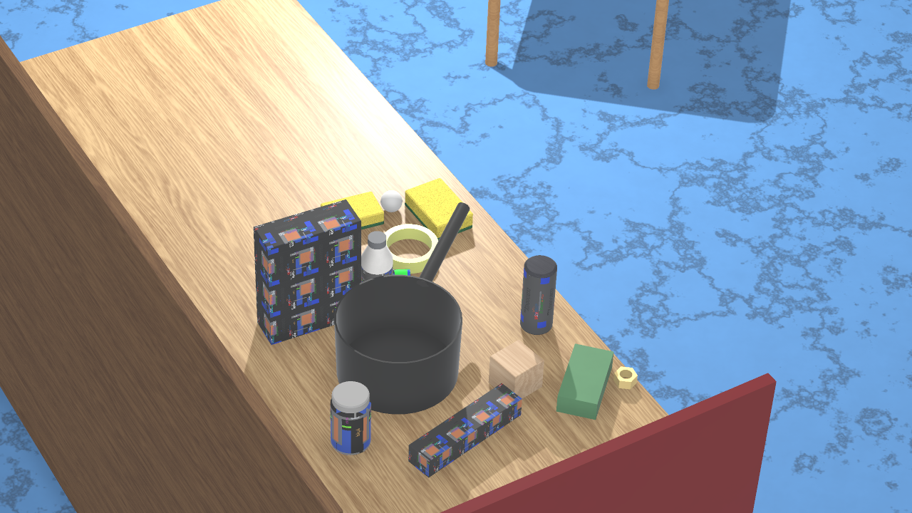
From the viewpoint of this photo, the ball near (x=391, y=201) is 3.80 metres away.
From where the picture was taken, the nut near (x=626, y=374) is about 3.54 metres away.
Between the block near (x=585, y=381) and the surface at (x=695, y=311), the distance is 1.13 metres.
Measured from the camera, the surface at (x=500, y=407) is 3.43 metres away.
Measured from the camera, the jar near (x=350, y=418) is 3.34 metres away.
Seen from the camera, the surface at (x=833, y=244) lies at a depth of 4.75 metres.
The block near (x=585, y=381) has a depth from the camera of 3.48 metres.
